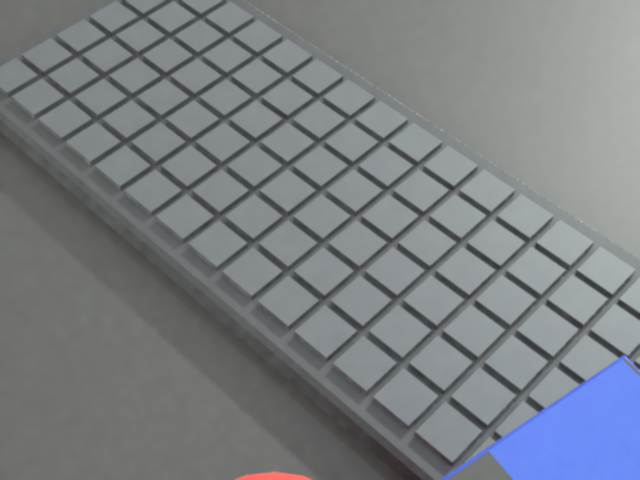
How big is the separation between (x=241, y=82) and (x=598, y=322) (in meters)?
0.184

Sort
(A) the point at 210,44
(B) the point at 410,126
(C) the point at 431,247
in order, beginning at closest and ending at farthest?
(C) the point at 431,247
(B) the point at 410,126
(A) the point at 210,44

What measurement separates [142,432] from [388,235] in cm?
11.8

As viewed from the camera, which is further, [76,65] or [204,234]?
[76,65]

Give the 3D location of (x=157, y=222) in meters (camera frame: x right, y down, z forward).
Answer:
(-0.064, -0.007, 0.389)

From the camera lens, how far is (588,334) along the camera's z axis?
0.362 meters

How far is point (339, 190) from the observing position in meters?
0.398

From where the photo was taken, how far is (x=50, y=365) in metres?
0.364

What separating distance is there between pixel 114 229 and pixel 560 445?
0.876 ft

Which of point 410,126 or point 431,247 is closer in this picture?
point 431,247

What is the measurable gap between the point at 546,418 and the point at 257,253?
0.217m

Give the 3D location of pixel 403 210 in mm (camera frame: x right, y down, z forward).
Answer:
(33, -12, 393)

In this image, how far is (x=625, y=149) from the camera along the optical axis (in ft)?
1.443

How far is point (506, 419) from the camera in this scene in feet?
1.103

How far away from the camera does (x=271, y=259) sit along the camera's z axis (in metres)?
0.380

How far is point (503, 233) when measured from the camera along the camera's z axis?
1.268 ft

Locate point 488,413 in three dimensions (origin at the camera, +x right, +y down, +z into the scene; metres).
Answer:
(0.057, 0.059, 0.338)

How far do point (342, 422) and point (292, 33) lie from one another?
0.198m

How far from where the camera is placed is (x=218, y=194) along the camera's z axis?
395 mm

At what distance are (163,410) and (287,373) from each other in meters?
0.046

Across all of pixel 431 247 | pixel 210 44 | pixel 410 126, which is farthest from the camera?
pixel 210 44

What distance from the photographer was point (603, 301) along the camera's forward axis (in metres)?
0.368

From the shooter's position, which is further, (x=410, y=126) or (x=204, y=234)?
(x=410, y=126)
